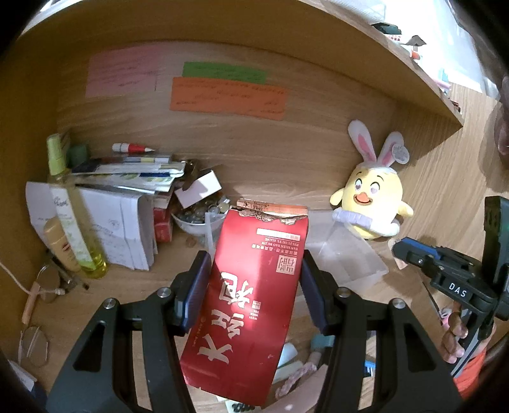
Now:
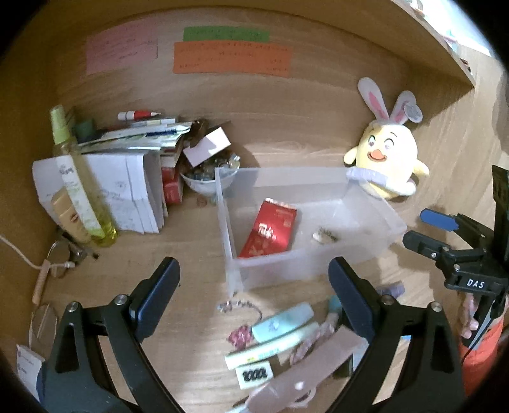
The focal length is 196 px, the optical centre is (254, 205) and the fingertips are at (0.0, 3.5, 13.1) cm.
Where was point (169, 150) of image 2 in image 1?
[162, 194]
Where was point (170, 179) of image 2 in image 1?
[161, 219]
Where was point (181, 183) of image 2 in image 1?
[172, 223]
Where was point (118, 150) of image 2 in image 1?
[113, 189]
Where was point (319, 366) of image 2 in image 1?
[304, 398]
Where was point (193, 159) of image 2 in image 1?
[184, 201]
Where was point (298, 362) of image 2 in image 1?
[284, 396]
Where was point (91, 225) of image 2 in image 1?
[82, 257]
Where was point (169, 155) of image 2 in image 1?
[161, 198]
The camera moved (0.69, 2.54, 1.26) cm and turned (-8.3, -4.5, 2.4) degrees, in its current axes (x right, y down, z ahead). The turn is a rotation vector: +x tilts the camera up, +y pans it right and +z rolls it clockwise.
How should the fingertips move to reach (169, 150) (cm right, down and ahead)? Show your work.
Match in image 1: (162, 194)
Lens distortion: too large to triangulate
Estimated depth: about 25.4 cm
Right of the camera: about -12.1 cm
Down from the camera: about -7.9 cm
From the fingertips = (right, down, depth) - fingertips = (-12.1, -7.9, 25.4) - (0.0, 3.5, 13.1) = (-12.1, -11.4, 12.3) cm
Would the fingertips close on that exact spot? no
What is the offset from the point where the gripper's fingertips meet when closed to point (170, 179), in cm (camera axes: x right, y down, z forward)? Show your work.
Match in image 1: (161, 219)
Lens distortion: too large to triangulate
Estimated depth: about 28.3 cm
Right of the camera: about -13.0 cm
Down from the camera: about -4.0 cm
From the fingertips = (right, down, depth) - fingertips = (-13.0, -4.0, 28.3) - (0.0, 3.5, 13.1) = (-13.0, -7.5, 15.2) cm
Would the fingertips close on that exact spot? no
